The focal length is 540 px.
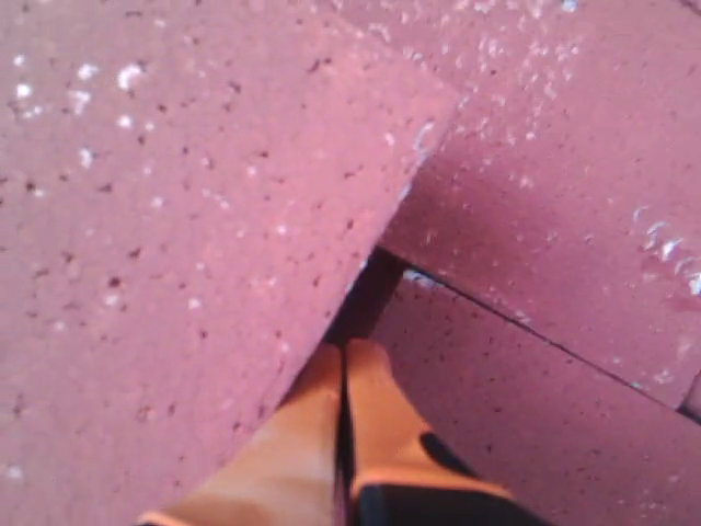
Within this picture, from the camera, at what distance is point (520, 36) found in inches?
6.62

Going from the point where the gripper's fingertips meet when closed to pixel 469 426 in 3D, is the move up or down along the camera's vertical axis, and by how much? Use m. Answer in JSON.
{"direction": "down", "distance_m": 0.030}

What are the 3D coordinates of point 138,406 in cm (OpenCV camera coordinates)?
(-3.4, 2.7, 8.9)

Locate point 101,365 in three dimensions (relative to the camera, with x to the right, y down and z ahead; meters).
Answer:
(-0.040, 0.020, 0.087)

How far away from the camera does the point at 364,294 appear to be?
0.18 m

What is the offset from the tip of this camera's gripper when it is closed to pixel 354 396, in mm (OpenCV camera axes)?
(1, -5, -28)

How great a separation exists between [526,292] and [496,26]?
0.277 feet

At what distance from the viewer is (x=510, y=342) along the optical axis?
179mm

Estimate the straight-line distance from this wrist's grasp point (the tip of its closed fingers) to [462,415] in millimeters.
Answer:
77

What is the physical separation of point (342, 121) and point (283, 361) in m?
0.04

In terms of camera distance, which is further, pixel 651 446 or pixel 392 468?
pixel 651 446

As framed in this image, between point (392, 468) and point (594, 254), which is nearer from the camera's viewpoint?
point (392, 468)

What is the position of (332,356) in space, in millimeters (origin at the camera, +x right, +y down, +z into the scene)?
(-3, 23, 106)

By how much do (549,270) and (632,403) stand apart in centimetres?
5.8

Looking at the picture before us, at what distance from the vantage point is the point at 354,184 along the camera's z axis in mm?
91

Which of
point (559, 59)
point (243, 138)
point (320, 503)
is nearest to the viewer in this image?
point (320, 503)

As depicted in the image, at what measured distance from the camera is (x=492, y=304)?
0.18 meters

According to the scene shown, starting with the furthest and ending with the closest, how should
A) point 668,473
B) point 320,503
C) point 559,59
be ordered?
1. point 668,473
2. point 559,59
3. point 320,503

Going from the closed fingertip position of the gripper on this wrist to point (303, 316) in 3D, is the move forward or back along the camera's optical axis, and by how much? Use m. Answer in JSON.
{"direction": "back", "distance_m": 0.029}

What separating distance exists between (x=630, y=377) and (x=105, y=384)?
0.17 metres

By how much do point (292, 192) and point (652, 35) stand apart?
14.6 centimetres

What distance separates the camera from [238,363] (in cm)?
9.0

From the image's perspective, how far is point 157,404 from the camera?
0.292 ft

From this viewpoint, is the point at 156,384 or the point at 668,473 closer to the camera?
the point at 156,384

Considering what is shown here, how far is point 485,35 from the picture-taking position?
0.17 meters

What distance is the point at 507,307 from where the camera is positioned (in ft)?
0.58

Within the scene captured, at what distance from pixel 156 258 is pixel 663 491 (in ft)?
0.66
